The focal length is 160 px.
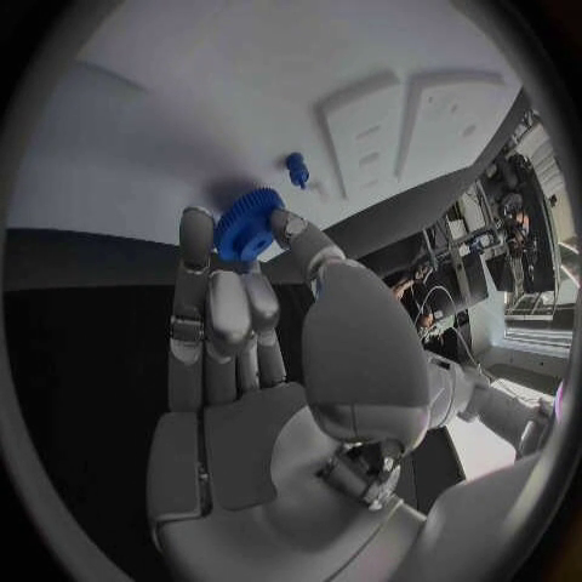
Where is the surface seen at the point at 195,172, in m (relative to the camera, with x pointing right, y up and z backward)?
(-0.057, 0.060, -0.084)

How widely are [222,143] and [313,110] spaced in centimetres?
5.3

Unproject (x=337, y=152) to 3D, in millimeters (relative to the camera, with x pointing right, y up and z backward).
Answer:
(36, 78, -96)

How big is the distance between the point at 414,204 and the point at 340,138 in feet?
0.874

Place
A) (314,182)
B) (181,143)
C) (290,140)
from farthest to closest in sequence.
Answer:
(314,182) → (290,140) → (181,143)

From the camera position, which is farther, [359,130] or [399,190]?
[399,190]

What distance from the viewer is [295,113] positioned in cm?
7.0

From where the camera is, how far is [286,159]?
0.101 m

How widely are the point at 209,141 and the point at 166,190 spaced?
0.043 m

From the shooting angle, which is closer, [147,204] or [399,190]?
[147,204]

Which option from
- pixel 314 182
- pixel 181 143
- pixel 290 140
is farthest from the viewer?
pixel 314 182

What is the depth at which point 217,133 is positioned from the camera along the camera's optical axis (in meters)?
0.068

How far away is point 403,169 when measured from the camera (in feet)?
0.407

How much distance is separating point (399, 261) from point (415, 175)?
3.991 feet

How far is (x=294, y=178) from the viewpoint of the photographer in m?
0.102

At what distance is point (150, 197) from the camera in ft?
0.266

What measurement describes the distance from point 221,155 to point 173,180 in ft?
0.110

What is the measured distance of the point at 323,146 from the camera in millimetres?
96

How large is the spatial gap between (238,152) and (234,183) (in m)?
0.025

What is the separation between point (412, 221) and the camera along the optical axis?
1.117ft

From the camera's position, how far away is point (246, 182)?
11.0cm

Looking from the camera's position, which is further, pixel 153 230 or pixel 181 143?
pixel 153 230

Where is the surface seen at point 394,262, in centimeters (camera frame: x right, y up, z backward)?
(86.3, 17.8, -112.6)
